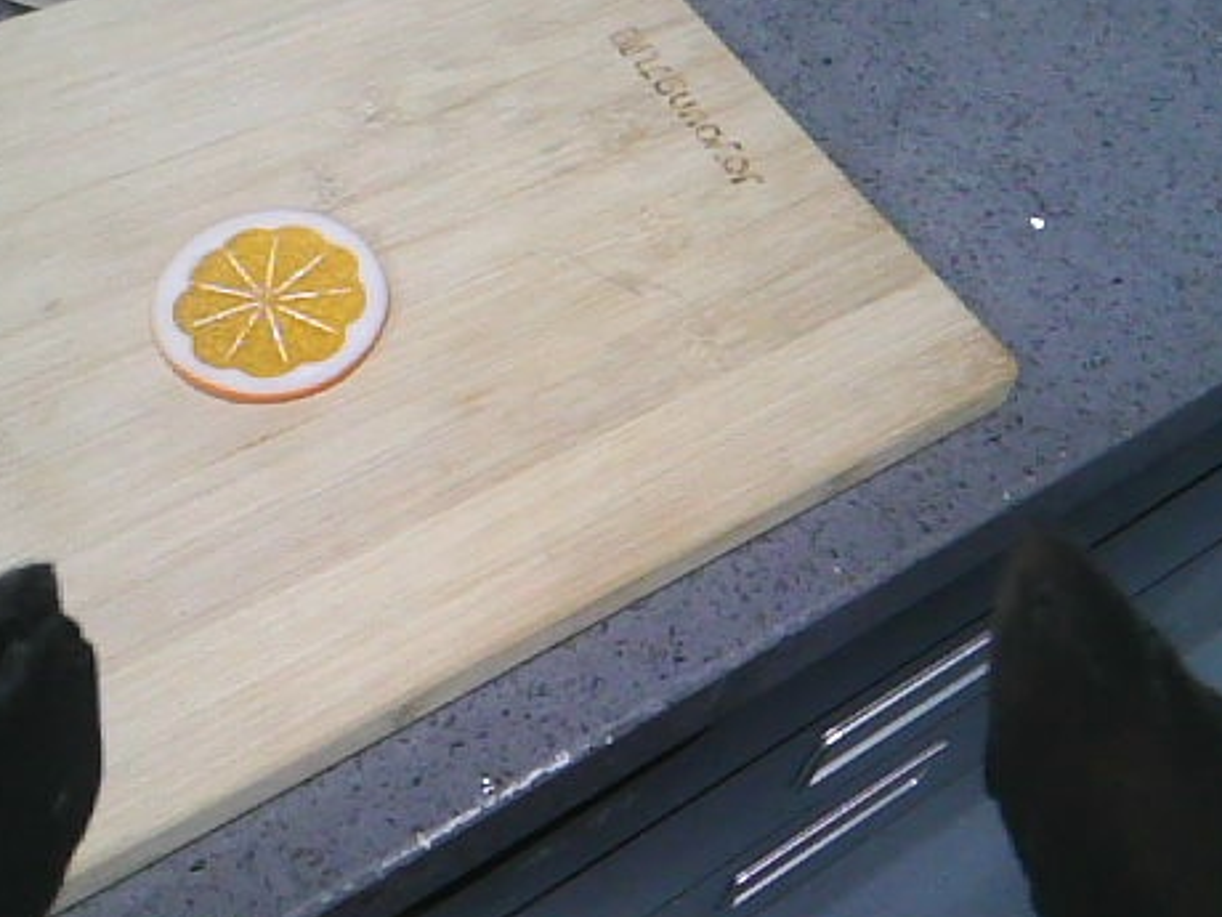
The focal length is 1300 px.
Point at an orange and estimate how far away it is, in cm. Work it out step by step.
Position in the image: (272, 301)
Edge pixels: (155, 305), (386, 305)
Span in the image = 386 − 155 = 231 px
Real span ≈ 5.6 cm
Depth = focal length × real span ÷ span in the image = 1300 × 5.6 ÷ 231 = 31.5 cm
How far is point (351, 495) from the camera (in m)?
0.301
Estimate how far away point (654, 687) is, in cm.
28.8
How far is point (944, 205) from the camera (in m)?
0.373
